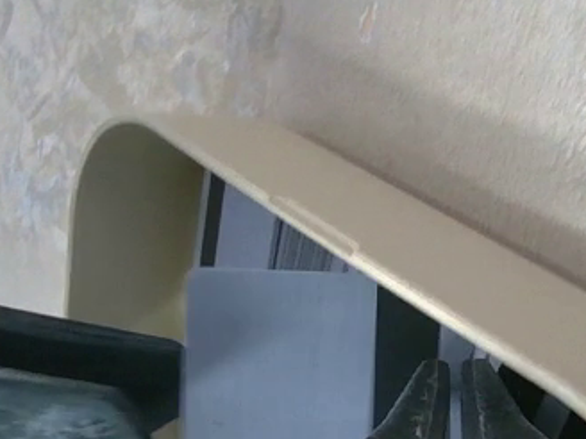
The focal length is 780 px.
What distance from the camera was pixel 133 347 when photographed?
0.502 ft

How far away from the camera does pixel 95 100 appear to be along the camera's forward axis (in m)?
0.308

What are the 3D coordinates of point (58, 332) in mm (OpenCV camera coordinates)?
(-43, 22, 156)

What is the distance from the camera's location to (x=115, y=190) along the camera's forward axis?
223 mm

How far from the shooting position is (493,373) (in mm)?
126

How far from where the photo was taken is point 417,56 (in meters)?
0.179

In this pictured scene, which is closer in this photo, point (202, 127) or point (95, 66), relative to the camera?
point (202, 127)

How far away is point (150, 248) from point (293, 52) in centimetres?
6.9

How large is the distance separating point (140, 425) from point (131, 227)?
0.355 ft

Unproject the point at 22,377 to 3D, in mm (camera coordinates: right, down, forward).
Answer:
(-42, 25, 131)

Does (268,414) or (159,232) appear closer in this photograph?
(268,414)

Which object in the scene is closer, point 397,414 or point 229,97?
point 397,414

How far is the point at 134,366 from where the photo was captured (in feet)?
0.501

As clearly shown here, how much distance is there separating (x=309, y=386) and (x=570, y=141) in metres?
0.072

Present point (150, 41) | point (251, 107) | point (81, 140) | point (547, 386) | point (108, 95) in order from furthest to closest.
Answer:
1. point (81, 140)
2. point (108, 95)
3. point (150, 41)
4. point (251, 107)
5. point (547, 386)

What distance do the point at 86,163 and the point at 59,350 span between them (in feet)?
0.237

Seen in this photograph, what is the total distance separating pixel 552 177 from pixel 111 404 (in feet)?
0.300

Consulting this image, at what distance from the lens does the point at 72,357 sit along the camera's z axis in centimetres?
15.4

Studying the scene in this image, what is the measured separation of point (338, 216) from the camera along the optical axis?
0.490ft

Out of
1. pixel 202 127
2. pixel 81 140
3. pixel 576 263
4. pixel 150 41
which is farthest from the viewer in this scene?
pixel 81 140

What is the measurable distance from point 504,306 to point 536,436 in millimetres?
32

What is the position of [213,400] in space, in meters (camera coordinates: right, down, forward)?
(-0.015, 0.036, 0.157)

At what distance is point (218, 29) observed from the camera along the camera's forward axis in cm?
24.2
